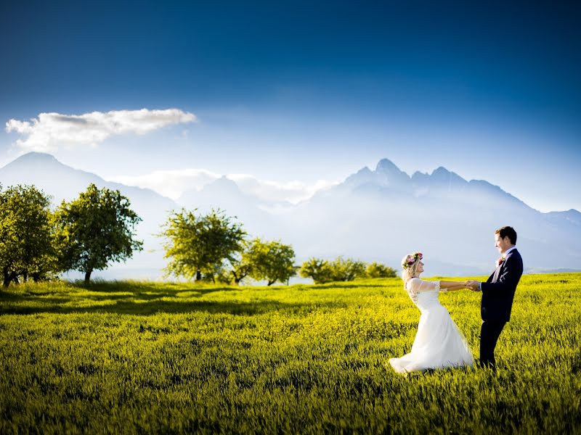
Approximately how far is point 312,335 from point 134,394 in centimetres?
721

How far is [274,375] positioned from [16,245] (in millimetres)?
33562

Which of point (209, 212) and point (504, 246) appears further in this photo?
point (209, 212)

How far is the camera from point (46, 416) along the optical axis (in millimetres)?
6512

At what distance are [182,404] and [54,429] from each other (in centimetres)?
201

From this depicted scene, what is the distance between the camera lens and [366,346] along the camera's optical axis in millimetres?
11010

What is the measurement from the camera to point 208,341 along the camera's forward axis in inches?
501

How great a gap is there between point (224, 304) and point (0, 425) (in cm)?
1659

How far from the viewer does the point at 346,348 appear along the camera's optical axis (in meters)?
11.0

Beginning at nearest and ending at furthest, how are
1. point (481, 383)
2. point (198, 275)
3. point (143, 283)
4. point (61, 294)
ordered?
point (481, 383) < point (61, 294) < point (143, 283) < point (198, 275)

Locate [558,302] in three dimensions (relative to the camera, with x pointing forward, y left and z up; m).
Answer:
(17.67, -12.51, -3.99)

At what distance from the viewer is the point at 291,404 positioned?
640cm

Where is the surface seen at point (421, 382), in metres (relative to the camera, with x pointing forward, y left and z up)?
(7.09, -2.48, -3.13)

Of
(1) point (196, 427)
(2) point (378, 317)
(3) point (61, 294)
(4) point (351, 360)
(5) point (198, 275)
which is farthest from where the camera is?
(5) point (198, 275)

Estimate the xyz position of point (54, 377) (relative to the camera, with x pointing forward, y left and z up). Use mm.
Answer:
(8665, 5622, -3811)

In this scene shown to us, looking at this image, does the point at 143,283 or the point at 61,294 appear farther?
the point at 143,283

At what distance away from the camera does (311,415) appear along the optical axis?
19.2 ft

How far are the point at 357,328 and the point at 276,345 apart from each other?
12.7 ft

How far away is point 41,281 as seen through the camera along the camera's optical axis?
117ft

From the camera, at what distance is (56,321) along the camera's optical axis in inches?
655

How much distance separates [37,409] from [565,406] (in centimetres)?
890

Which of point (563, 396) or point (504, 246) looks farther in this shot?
point (504, 246)

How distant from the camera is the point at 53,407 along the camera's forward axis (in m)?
6.75
